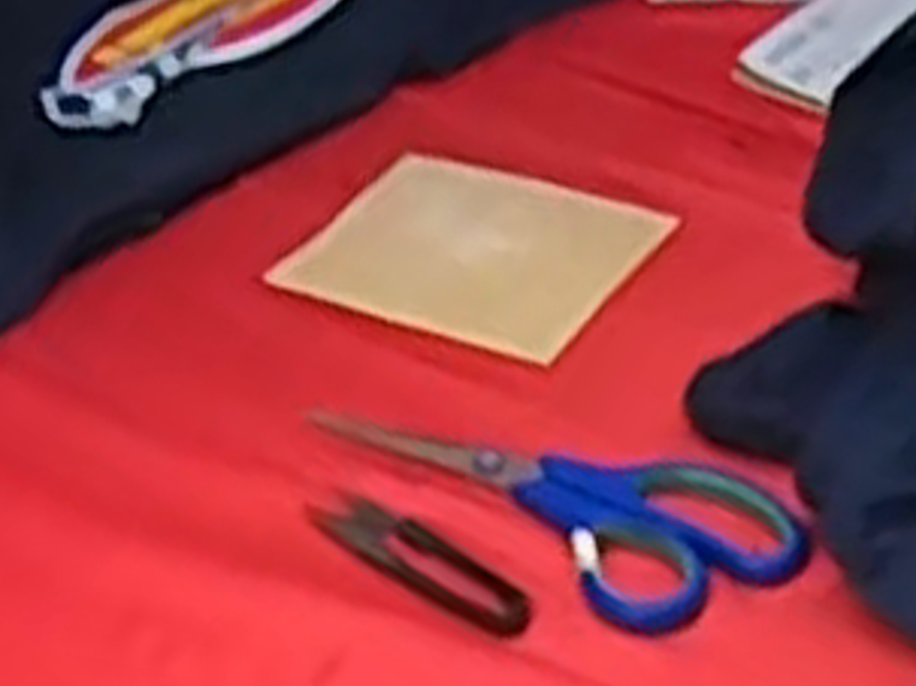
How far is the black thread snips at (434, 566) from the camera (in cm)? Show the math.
Opposite edges: (312, 506), (527, 630)
True size parallel to the image plane ≈ 8.1 cm
Apparent size = √((527 − 312)² + (630 − 506)²) = 248 px
Focal length ≈ 2270 px
Distance = focal length × true size ÷ apparent size = 2270 × 8.1 ÷ 248 = 74.1 cm
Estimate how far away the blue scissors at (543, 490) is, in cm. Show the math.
Opposite edges: (338, 440), (786, 503)
True size parallel to the image plane ≈ 15.1 cm
Apparent size = √((786 − 338)² + (503 − 440)²) = 452 px
Distance = focal length × true size ÷ apparent size = 2270 × 15.1 ÷ 452 = 75.8 cm
